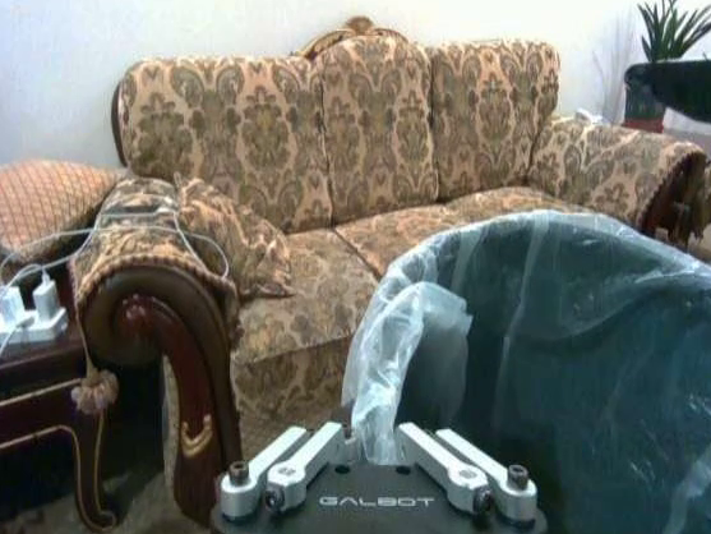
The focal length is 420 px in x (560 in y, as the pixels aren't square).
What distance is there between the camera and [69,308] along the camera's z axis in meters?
1.096

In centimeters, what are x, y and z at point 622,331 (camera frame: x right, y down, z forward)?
(16.8, 3.1, 26.5)

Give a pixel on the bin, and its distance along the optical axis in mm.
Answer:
[580,392], 284 mm

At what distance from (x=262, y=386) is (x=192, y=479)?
28.6 cm

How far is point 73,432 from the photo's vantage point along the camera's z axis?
1.105 meters

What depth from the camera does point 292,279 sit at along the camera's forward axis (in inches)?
54.51

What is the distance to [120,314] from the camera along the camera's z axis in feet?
3.233

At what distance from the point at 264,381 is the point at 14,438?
66.0 centimetres

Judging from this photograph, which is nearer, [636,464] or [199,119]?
[636,464]

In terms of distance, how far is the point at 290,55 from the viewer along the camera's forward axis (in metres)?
1.906

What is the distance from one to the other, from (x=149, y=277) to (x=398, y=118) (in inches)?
49.05

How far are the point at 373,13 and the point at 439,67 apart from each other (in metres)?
0.394

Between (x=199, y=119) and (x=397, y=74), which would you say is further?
(x=397, y=74)

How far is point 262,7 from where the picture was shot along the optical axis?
5.990 ft

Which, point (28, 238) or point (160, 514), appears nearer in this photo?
point (28, 238)

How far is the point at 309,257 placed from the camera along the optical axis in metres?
1.530

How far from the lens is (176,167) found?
4.959ft

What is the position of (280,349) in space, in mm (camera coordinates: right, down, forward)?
(-214, 173, 1161)
